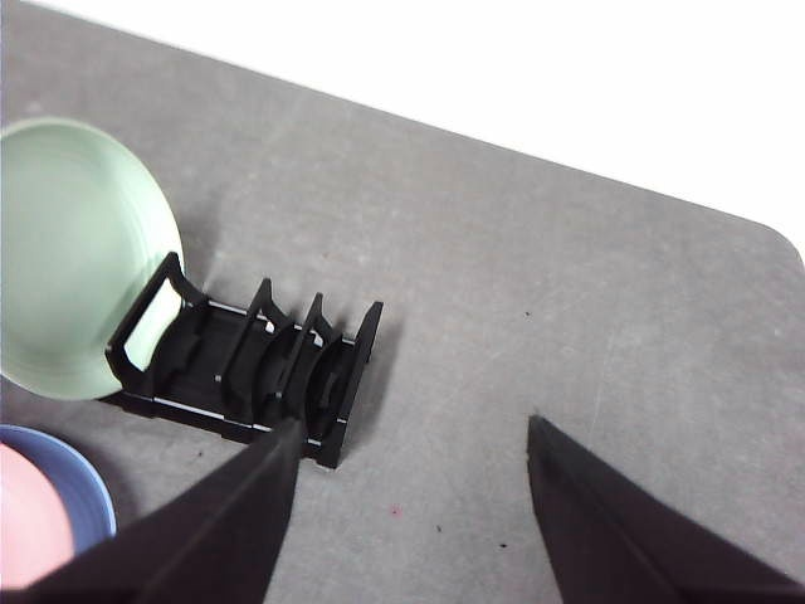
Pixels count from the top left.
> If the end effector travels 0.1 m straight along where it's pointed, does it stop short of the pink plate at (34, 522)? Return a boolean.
True
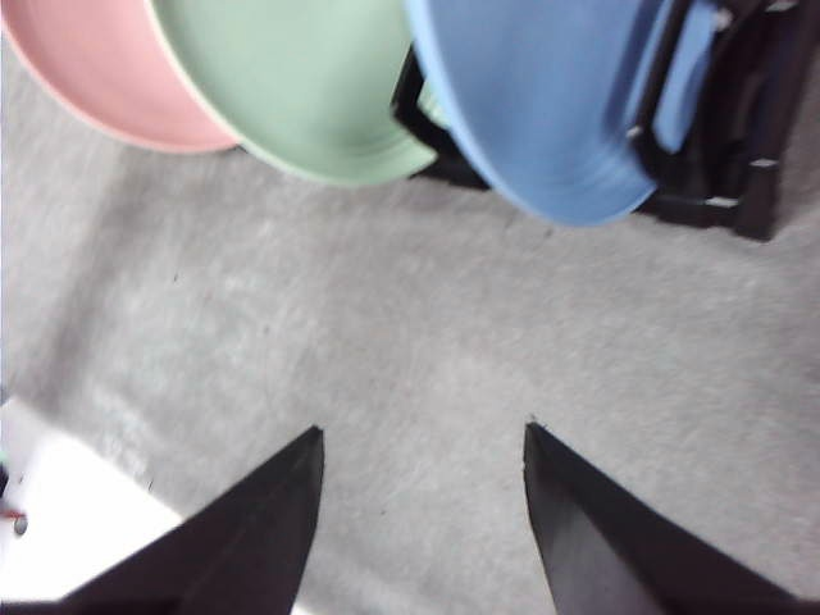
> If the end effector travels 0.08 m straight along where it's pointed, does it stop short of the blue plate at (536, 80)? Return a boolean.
True
